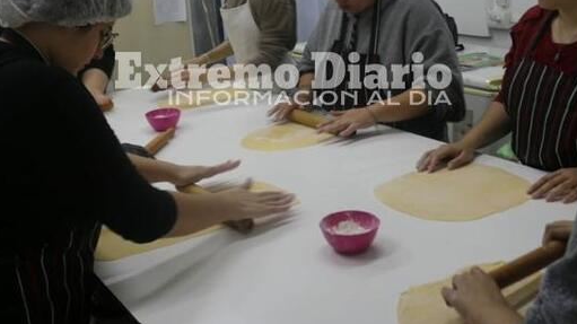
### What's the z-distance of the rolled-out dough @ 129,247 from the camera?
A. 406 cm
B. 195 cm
B. 195 cm

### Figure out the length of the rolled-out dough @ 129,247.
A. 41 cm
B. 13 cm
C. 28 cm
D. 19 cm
A. 41 cm

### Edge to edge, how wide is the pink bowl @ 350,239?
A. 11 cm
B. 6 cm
A. 11 cm

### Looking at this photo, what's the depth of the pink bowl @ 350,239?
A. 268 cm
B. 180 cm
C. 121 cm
B. 180 cm

